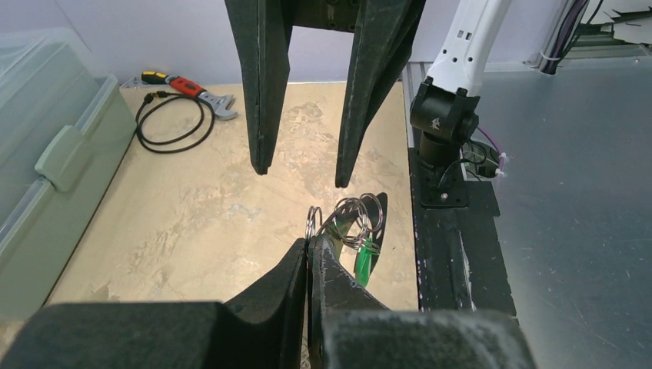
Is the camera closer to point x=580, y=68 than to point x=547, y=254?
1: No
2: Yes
1: No
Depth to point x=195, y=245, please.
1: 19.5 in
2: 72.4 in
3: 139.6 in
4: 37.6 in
1: 19.5 in
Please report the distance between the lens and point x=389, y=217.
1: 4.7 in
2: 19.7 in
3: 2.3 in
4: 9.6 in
2: 19.7 in
